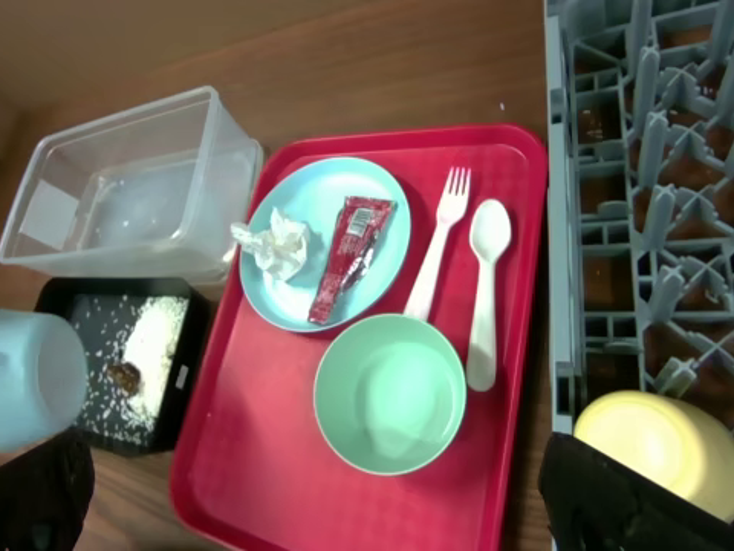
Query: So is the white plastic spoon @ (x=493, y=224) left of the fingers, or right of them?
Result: Right, as far as I can tell.
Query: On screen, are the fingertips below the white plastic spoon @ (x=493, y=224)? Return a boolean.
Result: True.
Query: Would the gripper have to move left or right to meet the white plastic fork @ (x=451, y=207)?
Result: My answer: right.
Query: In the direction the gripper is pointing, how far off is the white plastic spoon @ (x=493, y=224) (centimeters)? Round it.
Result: 33 cm ahead.
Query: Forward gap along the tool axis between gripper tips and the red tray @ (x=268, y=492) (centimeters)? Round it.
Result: 25 cm more.
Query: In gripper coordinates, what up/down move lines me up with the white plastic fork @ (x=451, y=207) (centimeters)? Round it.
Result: The up/down move of the end effector in its own frame that lines it up with the white plastic fork @ (x=451, y=207) is 6 cm down.
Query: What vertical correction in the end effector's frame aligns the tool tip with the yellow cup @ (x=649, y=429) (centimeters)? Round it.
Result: In gripper coordinates, the vertical correction needed to align with the yellow cup @ (x=649, y=429) is 10 cm down.
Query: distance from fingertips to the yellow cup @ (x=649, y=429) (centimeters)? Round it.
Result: 22 cm away.
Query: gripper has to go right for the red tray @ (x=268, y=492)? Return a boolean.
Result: False
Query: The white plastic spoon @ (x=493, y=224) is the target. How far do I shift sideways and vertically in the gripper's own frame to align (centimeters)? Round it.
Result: It's 15 cm right and 7 cm down in the gripper's frame.
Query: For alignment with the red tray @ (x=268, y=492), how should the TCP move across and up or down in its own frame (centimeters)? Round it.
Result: The in-plane displacement from the gripper axis to the red tray @ (x=268, y=492) amounts to 4 cm left and 29 cm down.
